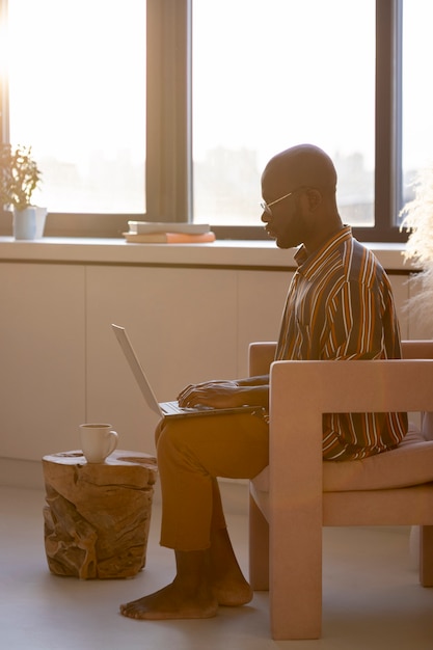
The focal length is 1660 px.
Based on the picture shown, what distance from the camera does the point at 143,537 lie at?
16.0 feet

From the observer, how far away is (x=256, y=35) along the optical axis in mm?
6491

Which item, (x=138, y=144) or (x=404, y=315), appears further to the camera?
(x=138, y=144)

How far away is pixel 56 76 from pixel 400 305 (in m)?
2.35

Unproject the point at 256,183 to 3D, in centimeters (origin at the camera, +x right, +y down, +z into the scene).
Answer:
(16, -57, 661)

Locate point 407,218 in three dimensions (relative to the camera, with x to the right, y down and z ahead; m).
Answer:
(0.59, -0.33, 5.09)

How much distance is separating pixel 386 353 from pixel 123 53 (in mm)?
3132

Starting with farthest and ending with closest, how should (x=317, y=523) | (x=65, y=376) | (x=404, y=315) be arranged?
(x=65, y=376), (x=404, y=315), (x=317, y=523)

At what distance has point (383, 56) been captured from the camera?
6.11 meters

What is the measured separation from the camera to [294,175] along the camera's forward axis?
419 cm

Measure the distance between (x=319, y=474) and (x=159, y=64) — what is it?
324 centimetres

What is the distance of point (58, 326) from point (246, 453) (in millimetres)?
2424

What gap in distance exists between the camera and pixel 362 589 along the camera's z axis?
467 cm

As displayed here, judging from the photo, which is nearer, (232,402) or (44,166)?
(232,402)

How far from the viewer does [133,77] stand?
22.7 feet

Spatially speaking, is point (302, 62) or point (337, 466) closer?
point (337, 466)

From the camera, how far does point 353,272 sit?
4011 millimetres

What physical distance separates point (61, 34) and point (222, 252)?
1.70 metres

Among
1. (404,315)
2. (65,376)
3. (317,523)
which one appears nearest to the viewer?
(317,523)

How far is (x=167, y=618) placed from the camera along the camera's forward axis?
13.9 feet

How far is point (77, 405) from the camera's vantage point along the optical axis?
6.38m

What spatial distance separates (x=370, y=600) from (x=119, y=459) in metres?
0.87

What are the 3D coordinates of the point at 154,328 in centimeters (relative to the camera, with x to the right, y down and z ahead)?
(-23, 1, 612)
